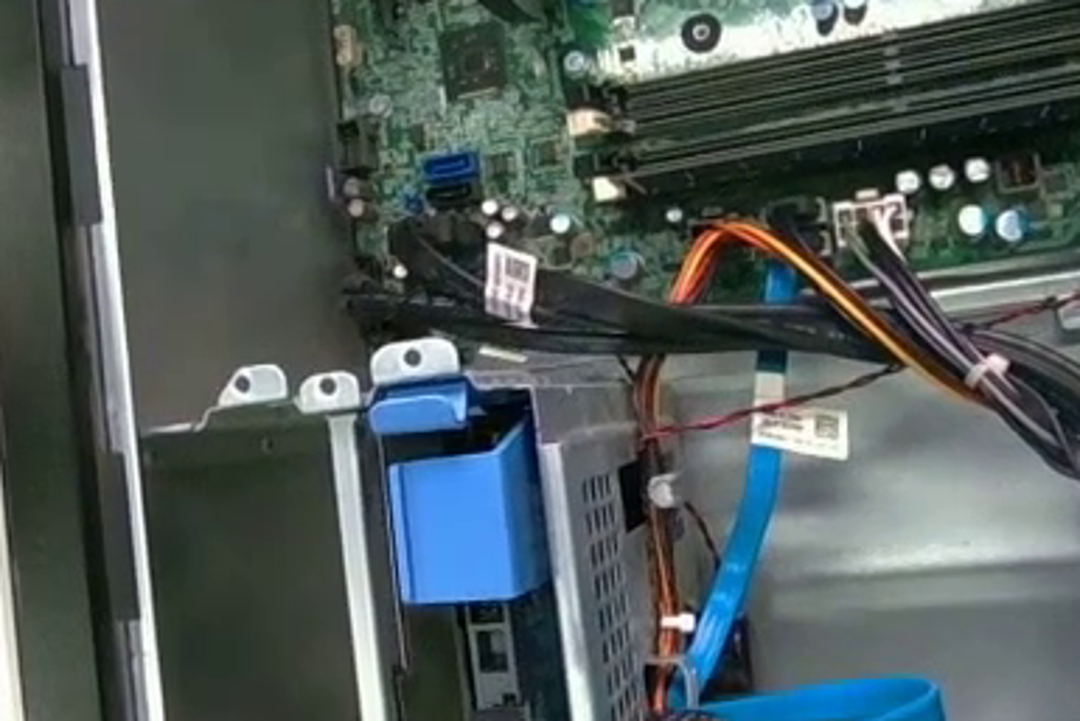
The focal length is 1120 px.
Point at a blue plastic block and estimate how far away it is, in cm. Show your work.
Position in the image: (469, 531)
Opposite edges: (459, 455), (477, 603)
Apparent size = √((477 - 459)² + (603 - 455)²) = 149 px
Physical size ≈ 2.7 cm
Distance from the camera = focal length × physical size / apparent size = 1120 × 2.7 / 149 = 20.3 cm
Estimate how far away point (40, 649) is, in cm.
20.9
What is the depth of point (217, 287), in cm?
26.2
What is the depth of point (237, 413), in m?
0.22
